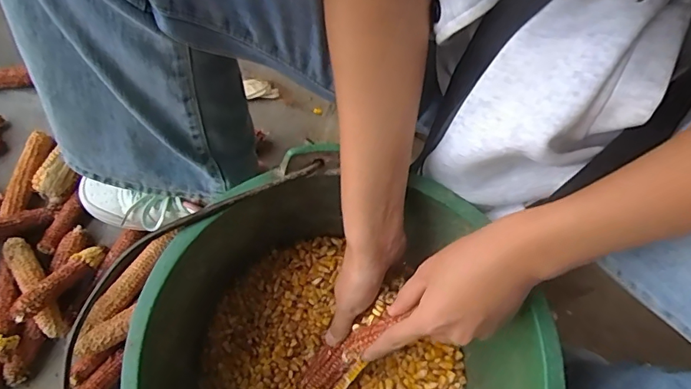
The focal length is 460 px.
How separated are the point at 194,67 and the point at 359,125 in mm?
131

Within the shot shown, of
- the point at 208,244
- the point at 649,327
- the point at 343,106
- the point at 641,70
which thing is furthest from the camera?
the point at 649,327

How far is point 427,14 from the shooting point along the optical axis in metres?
0.321

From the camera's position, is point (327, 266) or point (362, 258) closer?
point (362, 258)

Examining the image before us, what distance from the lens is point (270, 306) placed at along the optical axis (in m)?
0.467

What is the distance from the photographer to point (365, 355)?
379mm

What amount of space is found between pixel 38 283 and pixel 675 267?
58.3 cm

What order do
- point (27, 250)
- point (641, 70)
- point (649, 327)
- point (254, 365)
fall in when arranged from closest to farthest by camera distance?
point (641, 70), point (254, 365), point (27, 250), point (649, 327)

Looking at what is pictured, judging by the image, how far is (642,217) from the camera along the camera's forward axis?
273 millimetres

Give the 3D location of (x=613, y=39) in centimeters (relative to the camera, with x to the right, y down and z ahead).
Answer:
(13.9, -8.1, 27.2)

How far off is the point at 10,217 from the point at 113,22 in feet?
1.314

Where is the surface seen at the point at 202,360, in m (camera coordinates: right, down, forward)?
(-0.146, 0.169, 0.449)

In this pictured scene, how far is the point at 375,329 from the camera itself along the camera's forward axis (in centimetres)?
38.2

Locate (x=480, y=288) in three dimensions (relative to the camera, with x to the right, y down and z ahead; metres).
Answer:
(0.087, 0.063, 0.316)

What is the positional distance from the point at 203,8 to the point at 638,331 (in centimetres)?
62.7

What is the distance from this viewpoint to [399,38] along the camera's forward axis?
318 millimetres

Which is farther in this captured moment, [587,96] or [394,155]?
[394,155]

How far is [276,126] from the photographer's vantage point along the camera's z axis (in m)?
0.662

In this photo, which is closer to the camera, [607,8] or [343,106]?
[607,8]

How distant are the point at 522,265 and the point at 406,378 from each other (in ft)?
0.690

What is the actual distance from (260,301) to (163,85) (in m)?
0.235

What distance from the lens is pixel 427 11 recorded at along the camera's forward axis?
1.051 ft

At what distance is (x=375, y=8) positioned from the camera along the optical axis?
311mm
